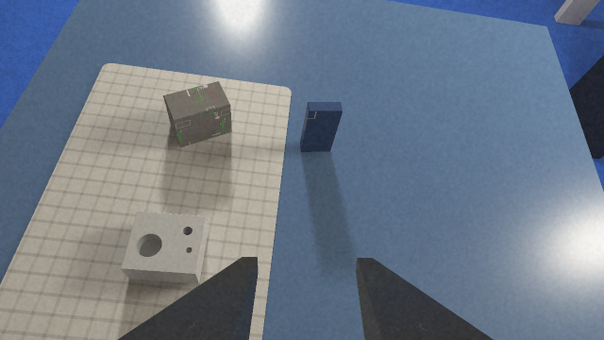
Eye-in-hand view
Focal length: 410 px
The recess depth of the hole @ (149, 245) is 14 mm.
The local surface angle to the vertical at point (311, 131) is 0 deg.
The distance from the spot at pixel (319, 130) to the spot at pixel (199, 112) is 141 mm.
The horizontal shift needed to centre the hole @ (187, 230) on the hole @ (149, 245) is 38 mm.
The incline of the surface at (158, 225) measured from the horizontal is 0 deg.
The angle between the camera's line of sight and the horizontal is 58 deg.
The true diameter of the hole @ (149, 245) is 24 mm.
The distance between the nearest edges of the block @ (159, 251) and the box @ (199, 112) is 102 mm.
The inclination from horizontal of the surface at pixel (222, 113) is 90 deg.
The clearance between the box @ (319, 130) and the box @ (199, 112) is 88 mm.
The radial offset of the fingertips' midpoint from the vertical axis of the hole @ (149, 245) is 158 mm.
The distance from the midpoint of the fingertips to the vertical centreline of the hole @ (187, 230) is 146 mm.
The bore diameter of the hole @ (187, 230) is 9 mm.
